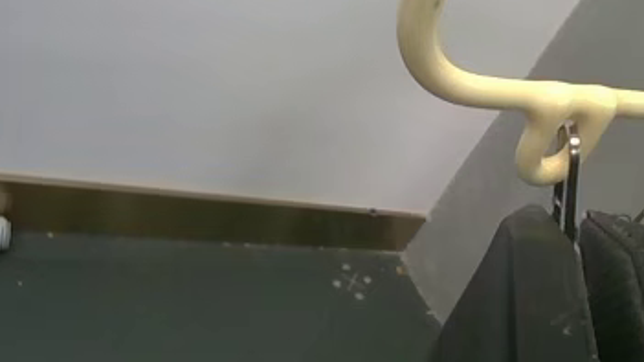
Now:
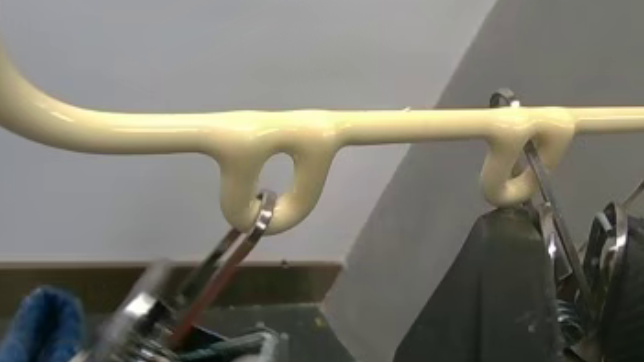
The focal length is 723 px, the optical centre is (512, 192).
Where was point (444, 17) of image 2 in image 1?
out of view
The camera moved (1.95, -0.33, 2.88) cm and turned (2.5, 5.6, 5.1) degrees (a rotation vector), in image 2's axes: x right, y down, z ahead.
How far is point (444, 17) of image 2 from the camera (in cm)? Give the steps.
Same point in image 1: out of view, so can't triangulate
Depth ≈ 90.7 cm
